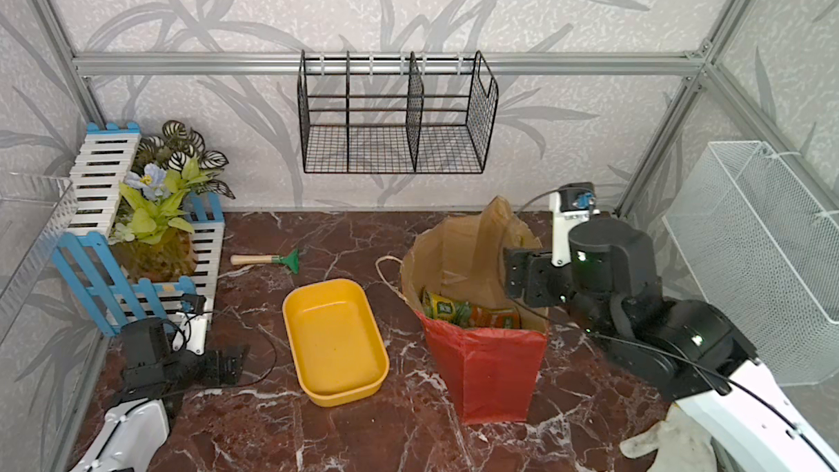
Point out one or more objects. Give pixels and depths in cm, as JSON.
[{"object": "black wire basket", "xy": [356, 113], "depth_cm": 107.6}, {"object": "potted artificial plant", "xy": [157, 239], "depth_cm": 92.3}, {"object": "small green rake", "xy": [293, 261], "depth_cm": 116.1}]
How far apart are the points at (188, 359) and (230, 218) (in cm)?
51.6
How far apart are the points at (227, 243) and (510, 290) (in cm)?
74.4
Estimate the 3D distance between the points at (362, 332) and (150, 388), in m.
0.45
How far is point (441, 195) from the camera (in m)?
1.25
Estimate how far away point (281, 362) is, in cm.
98.5
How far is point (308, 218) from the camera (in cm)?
123.1
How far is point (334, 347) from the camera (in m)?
0.99
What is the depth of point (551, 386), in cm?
95.0
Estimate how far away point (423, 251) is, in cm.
90.5
